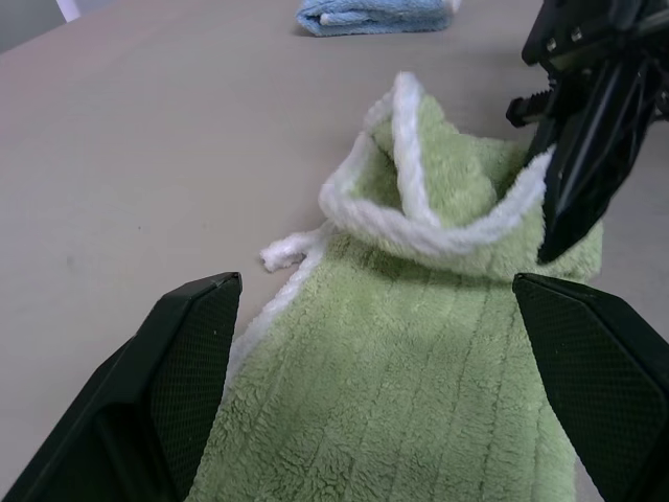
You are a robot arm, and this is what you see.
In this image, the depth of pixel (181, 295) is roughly 80 millimetres.
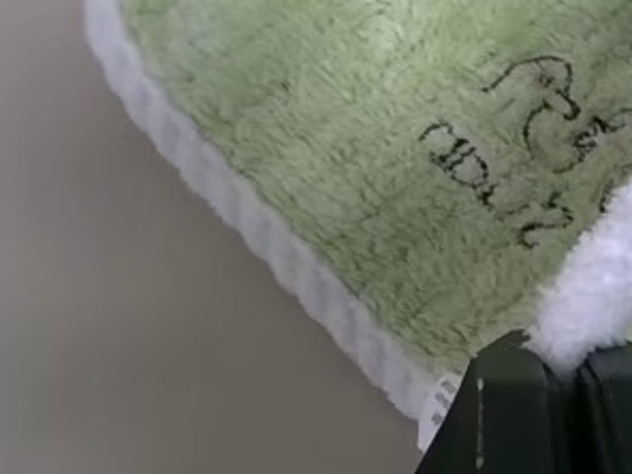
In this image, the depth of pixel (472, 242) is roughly 157 millimetres.
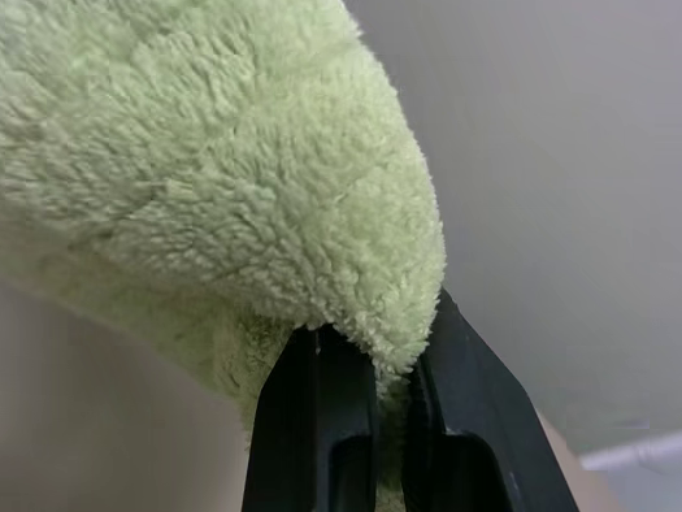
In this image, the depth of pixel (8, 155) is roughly 63 millimetres.
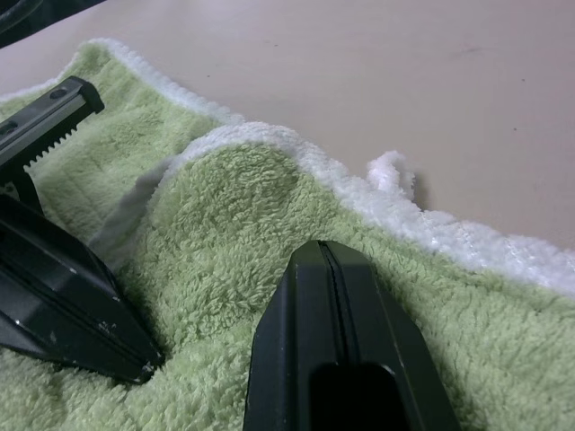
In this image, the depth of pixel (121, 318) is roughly 85 millimetres.
